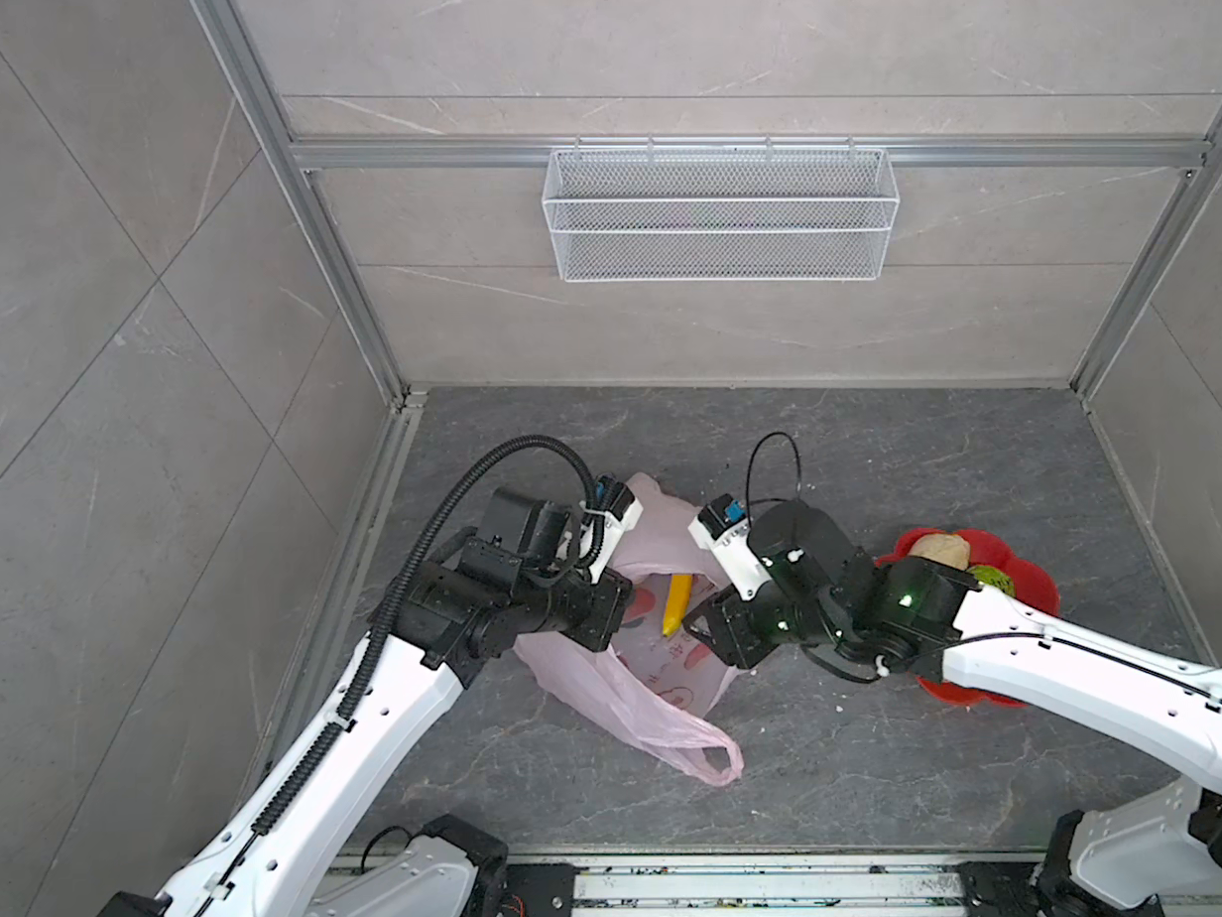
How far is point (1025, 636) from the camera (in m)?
0.491
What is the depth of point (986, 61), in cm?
86.5
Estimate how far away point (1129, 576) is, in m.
1.010
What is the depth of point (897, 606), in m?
0.527
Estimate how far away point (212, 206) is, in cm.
82.1
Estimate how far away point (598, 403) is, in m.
1.226
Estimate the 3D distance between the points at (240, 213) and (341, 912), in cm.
75.3
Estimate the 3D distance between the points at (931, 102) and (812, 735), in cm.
78.9
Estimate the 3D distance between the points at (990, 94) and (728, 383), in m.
0.572
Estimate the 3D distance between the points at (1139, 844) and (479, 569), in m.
0.551
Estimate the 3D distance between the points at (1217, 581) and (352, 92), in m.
1.277
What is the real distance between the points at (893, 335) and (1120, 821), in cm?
77.0
